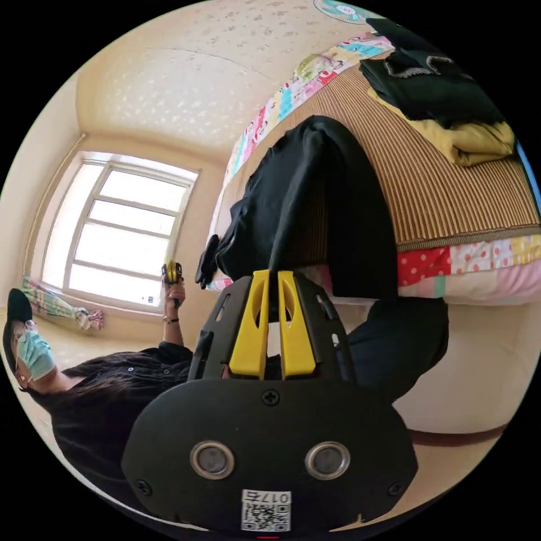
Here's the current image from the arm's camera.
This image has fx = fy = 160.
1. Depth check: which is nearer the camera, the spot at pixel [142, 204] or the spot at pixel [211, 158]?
The spot at pixel [142, 204]
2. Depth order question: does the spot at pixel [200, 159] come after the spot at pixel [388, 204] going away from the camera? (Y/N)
Y
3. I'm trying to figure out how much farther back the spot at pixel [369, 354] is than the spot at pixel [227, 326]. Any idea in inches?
Roughly 3.7 in
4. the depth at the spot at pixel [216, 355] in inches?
Roughly 2.5 in
